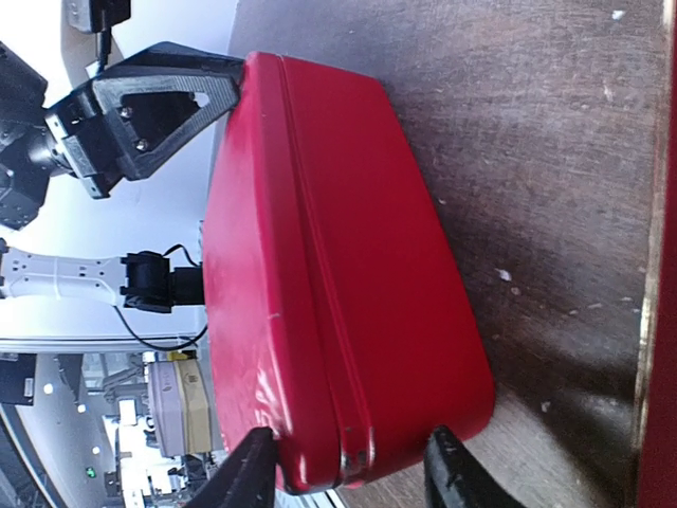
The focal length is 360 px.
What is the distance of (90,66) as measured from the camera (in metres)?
0.155

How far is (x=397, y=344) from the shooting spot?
102 millimetres

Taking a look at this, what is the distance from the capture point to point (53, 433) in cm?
286.8

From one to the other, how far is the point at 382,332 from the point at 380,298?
1.1cm

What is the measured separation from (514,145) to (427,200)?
4.2 cm

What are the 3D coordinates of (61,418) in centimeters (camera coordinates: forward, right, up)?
(307.5, -340.4, -201.3)

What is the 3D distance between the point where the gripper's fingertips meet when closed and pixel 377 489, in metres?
0.110

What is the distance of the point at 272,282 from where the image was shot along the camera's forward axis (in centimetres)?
10.0

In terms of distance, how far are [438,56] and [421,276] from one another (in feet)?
0.302

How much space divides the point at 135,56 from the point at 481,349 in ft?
0.747

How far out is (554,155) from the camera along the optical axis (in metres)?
0.091

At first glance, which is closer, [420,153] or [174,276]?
[420,153]

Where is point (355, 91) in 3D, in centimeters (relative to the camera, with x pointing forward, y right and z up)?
(15.3, 0.6, 7.3)

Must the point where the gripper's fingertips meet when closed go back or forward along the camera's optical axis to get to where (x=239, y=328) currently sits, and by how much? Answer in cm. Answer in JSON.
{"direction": "forward", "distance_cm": 4.2}

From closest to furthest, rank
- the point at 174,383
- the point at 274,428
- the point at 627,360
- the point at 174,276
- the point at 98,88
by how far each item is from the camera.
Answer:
the point at 627,360, the point at 274,428, the point at 98,88, the point at 174,276, the point at 174,383

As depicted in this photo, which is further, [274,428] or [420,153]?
[420,153]

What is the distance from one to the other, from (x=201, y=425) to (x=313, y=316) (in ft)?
2.511

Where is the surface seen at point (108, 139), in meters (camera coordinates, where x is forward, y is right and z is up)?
(0.161, -0.129, 0.062)

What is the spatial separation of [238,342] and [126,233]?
2.185ft

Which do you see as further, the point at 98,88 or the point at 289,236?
the point at 98,88

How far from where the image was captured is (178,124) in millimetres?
184

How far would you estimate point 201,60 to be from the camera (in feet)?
0.548

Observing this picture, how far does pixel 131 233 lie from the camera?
66.0 centimetres

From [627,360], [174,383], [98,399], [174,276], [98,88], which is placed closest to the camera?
[627,360]

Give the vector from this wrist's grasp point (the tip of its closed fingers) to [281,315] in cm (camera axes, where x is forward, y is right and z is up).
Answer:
(0.4, -1.9, 3.7)

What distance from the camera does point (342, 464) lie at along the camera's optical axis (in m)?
0.085

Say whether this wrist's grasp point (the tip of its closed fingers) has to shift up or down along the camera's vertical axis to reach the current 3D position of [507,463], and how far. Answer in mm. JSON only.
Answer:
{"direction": "down", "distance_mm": 19}
